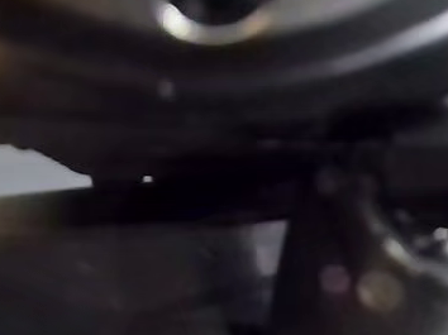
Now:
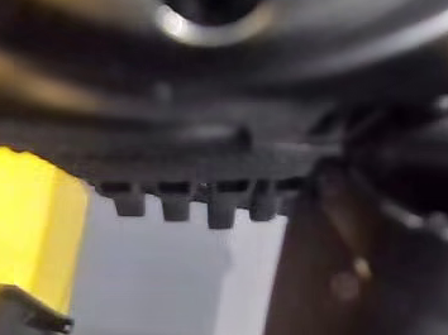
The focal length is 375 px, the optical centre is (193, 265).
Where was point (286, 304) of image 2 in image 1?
on the gripper
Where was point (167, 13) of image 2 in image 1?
moved
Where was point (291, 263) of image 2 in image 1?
on the gripper
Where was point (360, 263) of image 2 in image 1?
moved
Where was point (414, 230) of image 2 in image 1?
on the gripper
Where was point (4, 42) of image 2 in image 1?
on the gripper
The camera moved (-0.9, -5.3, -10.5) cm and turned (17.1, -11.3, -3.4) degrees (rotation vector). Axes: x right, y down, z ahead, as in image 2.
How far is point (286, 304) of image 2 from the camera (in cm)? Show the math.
Match in image 1: it moves with the camera, so can't triangulate
Depth ≈ 6.2 cm
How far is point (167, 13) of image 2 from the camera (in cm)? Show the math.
Match in image 1: it moved, so can't triangulate
Depth ≈ 4.0 cm
